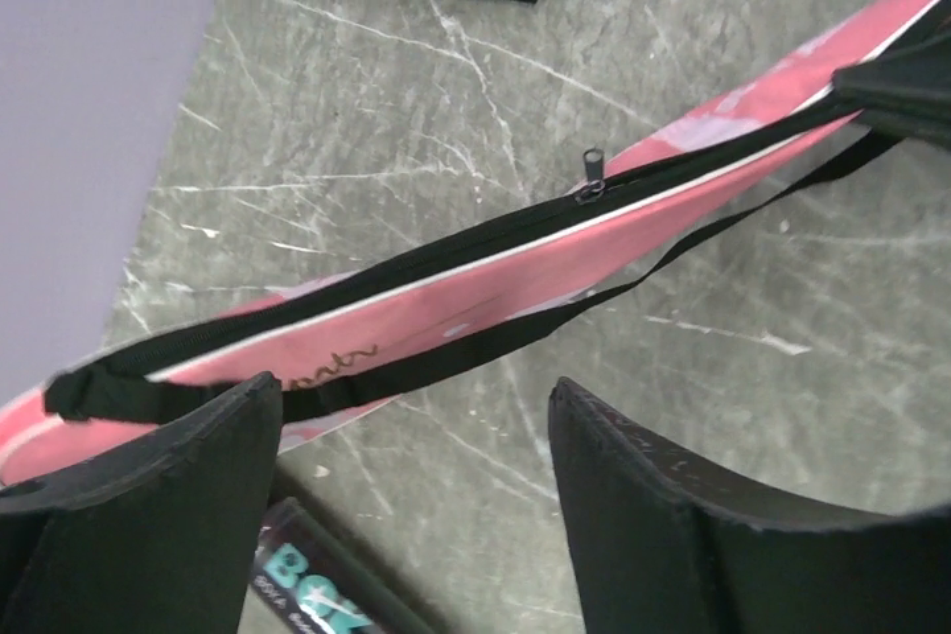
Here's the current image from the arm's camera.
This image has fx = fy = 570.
Question: Estimate the left/right move needed to align the gripper with the bag at (x=373, y=333).
Answer: Left by 2.5 centimeters.

Question: Tell the distance of the fingers tips to the black strap at (x=439, y=363).
Answer: 16.1 centimeters.

Question: would 5.9 centimeters of forward travel leave the gripper short of the bag at (x=373, y=333)
Answer yes or no.
Answer: Yes.

